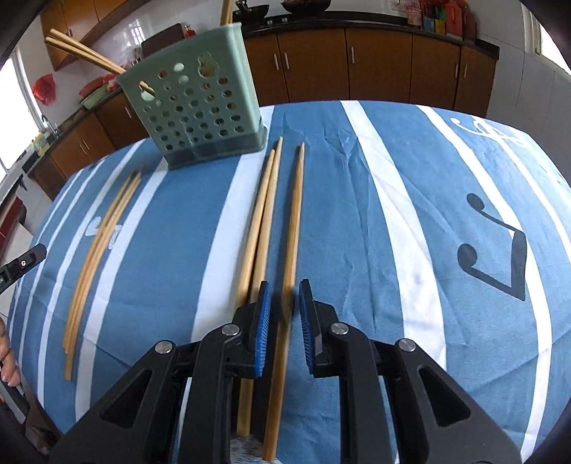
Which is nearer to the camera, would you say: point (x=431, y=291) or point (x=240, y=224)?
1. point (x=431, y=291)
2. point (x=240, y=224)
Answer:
1
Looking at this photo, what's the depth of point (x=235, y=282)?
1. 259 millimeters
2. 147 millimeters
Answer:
2
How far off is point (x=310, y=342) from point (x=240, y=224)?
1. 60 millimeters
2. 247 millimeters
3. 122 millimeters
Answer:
3
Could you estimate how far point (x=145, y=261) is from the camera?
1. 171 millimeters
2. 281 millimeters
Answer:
1
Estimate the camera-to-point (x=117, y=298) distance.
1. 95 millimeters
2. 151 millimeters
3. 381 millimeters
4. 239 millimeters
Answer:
2
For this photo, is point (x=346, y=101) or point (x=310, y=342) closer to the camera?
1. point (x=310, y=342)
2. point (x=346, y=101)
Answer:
1
